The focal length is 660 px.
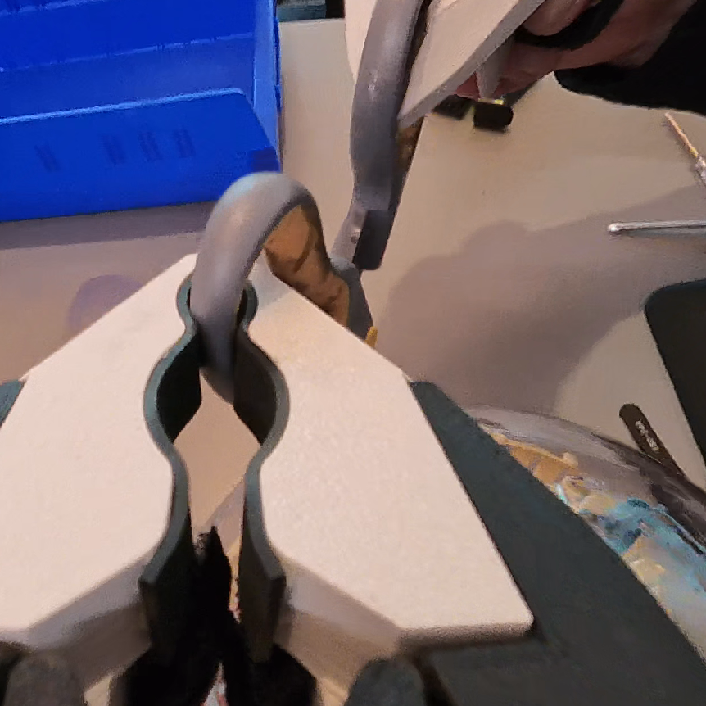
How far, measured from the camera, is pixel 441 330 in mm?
408

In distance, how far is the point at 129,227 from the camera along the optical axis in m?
0.448

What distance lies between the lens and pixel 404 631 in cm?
6.7

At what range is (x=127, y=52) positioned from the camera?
1.773 feet

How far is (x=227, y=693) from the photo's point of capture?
279 mm

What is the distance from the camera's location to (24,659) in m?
0.057

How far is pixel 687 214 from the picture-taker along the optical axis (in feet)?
1.470
